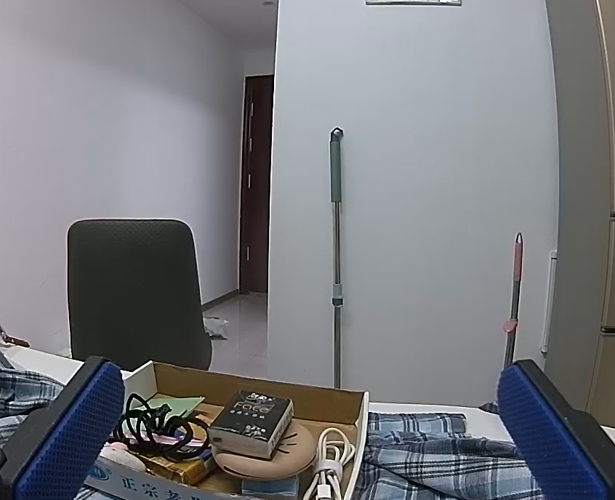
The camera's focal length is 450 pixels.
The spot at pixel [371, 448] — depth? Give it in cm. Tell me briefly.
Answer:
Along the camera's viewing axis, the spot at pixel [371, 448] is 38.8 cm out.
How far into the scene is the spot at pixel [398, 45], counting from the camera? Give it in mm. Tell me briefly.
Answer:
The spot at pixel [398, 45] sits 1355 mm from the camera.
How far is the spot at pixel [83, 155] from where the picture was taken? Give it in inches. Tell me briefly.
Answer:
The spot at pixel [83, 155] has a depth from the camera of 88.2 in.
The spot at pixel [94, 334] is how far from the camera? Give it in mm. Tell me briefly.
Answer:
The spot at pixel [94, 334] sits 1126 mm from the camera.
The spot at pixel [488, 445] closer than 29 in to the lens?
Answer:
Yes
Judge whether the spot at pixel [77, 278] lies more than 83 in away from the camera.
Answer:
No
